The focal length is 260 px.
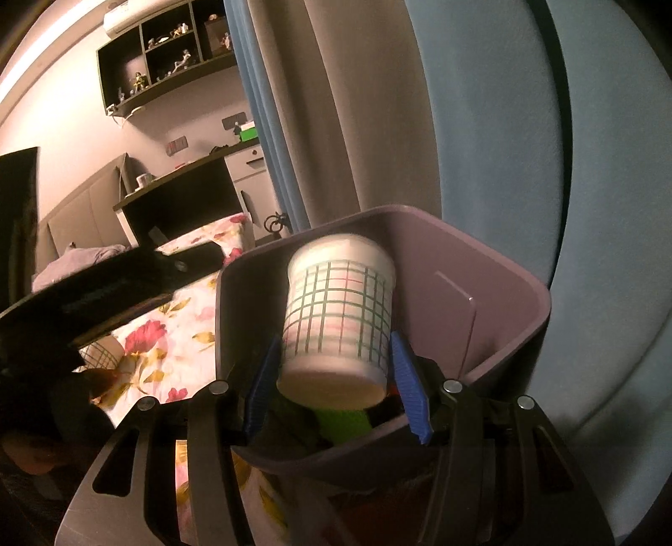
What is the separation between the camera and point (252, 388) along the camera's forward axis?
77mm

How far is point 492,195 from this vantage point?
17.0 centimetres

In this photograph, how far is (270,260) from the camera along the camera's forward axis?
0.28m

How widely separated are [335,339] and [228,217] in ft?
1.80

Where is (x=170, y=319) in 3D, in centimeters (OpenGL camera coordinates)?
(-20.9, -5.7, -28.1)

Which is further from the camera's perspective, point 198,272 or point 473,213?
point 473,213

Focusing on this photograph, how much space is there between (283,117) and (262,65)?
0.17 metres

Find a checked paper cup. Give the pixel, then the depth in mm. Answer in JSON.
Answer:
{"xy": [340, 311], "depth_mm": 114}

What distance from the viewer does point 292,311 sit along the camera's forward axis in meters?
0.12

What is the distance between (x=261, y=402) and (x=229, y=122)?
1953 mm

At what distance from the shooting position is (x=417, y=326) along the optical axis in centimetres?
36.2

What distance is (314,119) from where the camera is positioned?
0.32 meters

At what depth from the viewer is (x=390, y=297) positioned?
0.13 metres

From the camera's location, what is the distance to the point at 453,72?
0.448 ft

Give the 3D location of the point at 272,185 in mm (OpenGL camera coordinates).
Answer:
(-327, 475, -1299)

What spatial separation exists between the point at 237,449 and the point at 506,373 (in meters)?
0.18

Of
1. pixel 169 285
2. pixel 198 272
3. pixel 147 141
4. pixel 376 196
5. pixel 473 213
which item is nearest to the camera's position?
pixel 169 285

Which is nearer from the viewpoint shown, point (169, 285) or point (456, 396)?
point (456, 396)
